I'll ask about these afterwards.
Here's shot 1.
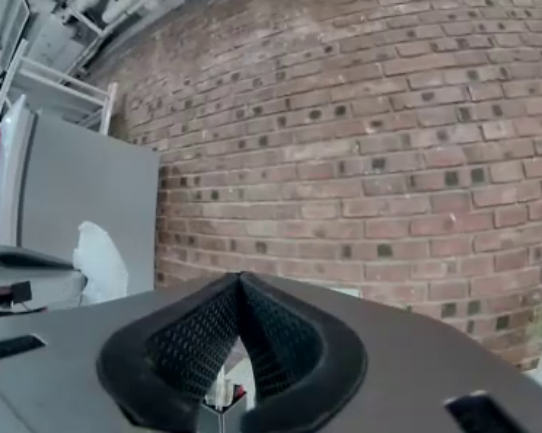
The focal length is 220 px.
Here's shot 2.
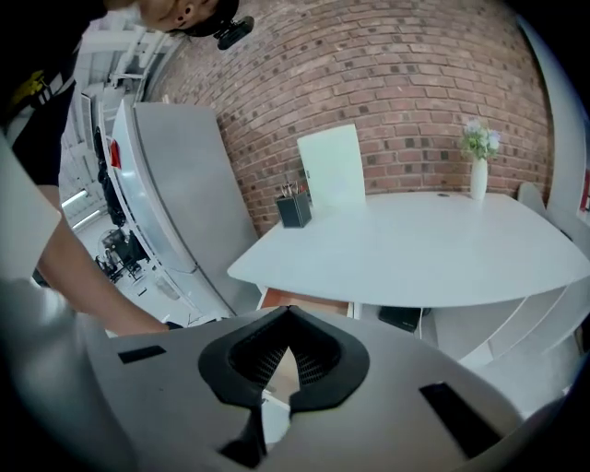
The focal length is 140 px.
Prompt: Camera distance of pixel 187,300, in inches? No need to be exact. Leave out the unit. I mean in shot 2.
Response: 39

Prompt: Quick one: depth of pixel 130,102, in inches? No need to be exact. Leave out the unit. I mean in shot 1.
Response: 39

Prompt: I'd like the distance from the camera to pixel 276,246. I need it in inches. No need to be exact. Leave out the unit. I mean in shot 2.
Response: 17

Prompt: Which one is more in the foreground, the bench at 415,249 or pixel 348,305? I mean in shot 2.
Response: bench at 415,249

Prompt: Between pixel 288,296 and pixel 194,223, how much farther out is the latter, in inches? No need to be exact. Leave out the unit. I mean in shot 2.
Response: 3

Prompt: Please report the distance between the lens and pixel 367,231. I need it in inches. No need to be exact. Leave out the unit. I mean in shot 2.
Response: 14

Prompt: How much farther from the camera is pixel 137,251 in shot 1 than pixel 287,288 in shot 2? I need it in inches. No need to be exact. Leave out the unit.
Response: 18

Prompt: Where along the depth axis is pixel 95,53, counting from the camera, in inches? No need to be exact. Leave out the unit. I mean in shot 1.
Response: 45

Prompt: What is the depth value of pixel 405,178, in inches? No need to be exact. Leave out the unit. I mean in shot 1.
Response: 22

